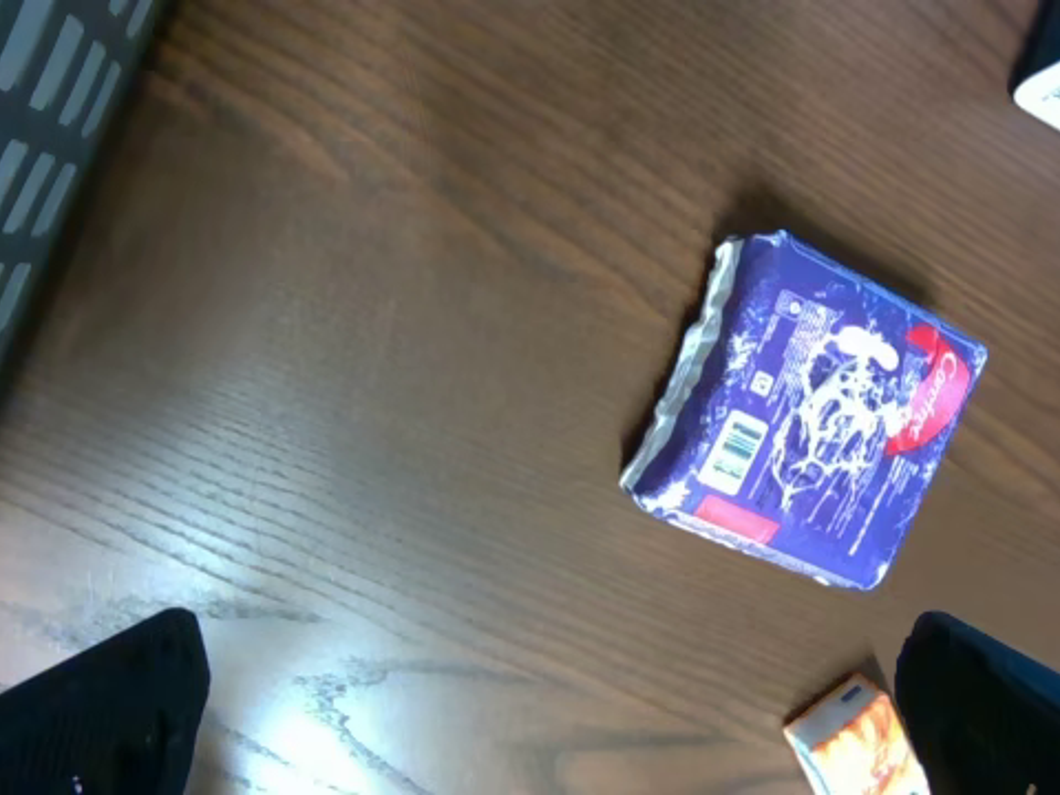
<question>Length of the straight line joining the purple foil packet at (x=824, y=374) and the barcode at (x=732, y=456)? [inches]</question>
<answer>2.1</answer>
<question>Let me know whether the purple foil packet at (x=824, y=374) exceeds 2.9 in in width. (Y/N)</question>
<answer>Y</answer>
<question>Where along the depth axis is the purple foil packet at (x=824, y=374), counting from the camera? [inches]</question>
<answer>11.8</answer>
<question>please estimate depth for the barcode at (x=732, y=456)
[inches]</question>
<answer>11.7</answer>
